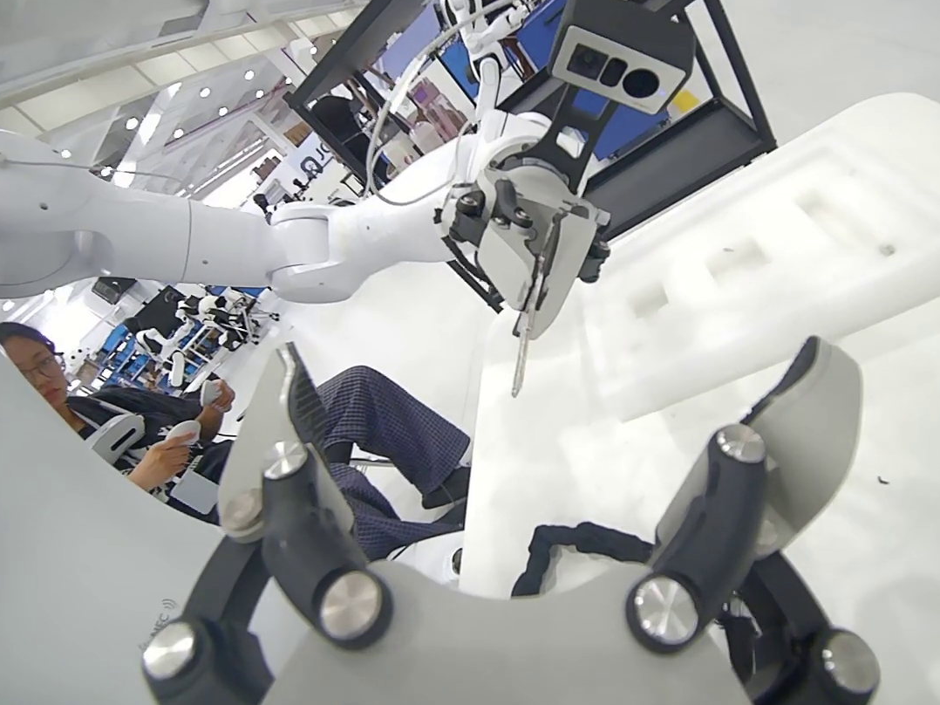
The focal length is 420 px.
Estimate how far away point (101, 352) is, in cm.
327.9
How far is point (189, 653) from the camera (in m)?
0.06
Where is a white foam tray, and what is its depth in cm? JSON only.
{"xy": [816, 240], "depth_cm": 34.0}
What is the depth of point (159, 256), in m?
0.41
